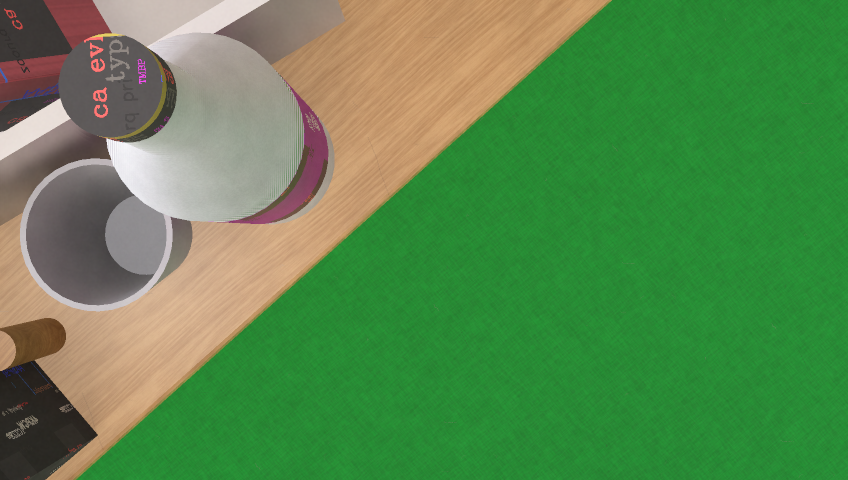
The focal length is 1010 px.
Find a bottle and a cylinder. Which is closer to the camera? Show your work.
Bottle: at (200, 127), depth ≈ 34.3 cm
Cylinder: at (30, 341), depth ≈ 53.9 cm
Comparison: 34.3 < 53.9
Answer: bottle
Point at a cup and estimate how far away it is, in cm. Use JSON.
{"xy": [97, 238], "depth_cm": 57.7}
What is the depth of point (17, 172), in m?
0.506
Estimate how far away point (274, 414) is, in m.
1.521
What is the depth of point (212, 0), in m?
0.587
